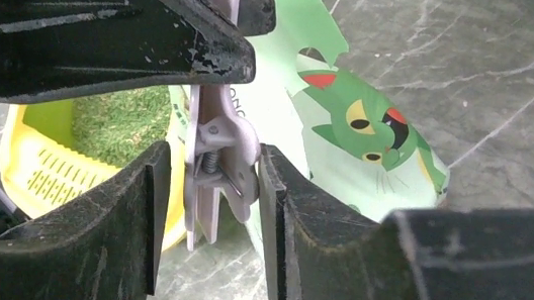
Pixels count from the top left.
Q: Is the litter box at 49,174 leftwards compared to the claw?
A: yep
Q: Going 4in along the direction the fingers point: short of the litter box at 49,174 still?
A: yep
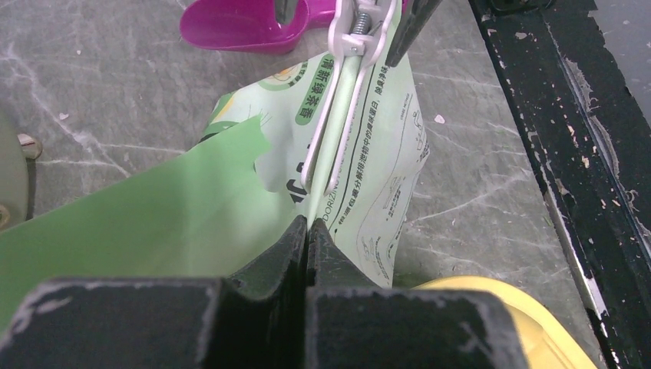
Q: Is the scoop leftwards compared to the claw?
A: yep
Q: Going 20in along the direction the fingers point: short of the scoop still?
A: nope
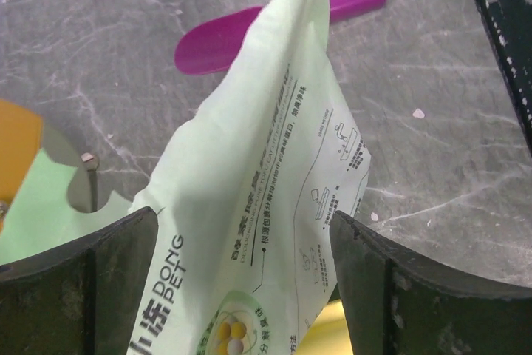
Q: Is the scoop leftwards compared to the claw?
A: yep
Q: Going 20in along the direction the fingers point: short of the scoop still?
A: nope
